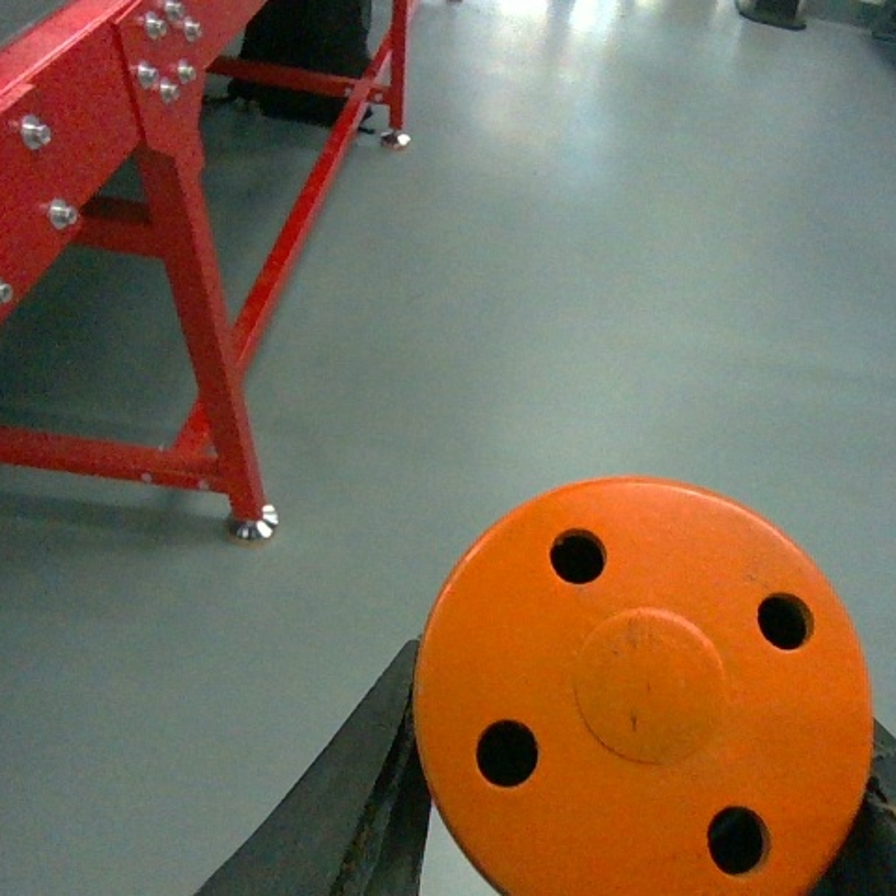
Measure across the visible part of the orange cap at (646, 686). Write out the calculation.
Real size ≈ 4.5 cm
Opposite edges: (415, 686), (867, 686)
Size in pixels = 867 − 415 = 452 px
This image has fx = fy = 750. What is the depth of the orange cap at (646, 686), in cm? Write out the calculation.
Depth = focal length × real size ÷ size in pixels = 750 × 4.5 ÷ 452 = 7.5 cm
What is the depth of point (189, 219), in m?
0.737
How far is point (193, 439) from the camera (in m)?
1.171
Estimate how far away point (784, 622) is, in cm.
7.8
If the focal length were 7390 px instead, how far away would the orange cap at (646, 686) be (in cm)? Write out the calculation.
Depth = focal length × real size ÷ size in pixels = 7390 × 4.5 ÷ 452 = 73.6 cm
